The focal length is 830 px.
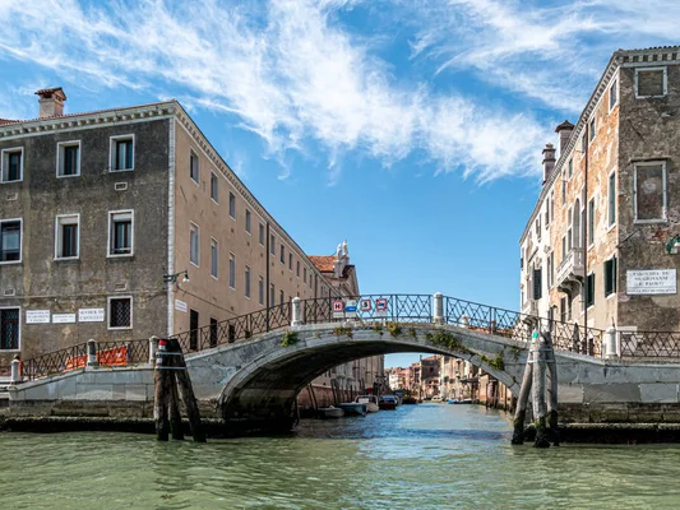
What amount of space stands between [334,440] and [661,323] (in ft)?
28.7

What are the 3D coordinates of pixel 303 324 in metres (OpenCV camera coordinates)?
(-0.93, 1.75, 20.83)

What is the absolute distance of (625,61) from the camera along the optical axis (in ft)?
66.1

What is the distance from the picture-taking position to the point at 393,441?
21.8 metres

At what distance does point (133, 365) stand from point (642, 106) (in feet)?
46.6

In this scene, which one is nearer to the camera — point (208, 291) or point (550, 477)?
point (550, 477)

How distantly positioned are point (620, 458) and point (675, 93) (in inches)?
381

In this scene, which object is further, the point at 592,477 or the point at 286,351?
the point at 286,351

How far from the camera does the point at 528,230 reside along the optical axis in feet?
130

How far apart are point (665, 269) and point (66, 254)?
53.4 ft

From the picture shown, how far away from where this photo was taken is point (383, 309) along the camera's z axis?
2053cm

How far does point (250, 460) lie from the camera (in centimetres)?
1544

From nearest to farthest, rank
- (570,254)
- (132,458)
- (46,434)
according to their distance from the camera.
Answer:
(132,458) < (46,434) < (570,254)

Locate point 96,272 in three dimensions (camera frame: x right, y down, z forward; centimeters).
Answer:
(-688, 49, 2342)

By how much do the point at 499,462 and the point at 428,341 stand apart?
5.21 metres

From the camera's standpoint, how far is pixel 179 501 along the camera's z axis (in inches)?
418

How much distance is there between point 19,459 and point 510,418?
2804cm

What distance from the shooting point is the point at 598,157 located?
2214 centimetres

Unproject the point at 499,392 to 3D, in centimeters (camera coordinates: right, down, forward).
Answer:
(1148, 987, 5929)

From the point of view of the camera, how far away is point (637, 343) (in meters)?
19.1

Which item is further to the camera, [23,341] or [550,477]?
[23,341]

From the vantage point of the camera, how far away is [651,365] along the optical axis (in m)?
17.5

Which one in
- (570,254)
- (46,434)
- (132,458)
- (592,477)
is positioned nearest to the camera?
(592,477)
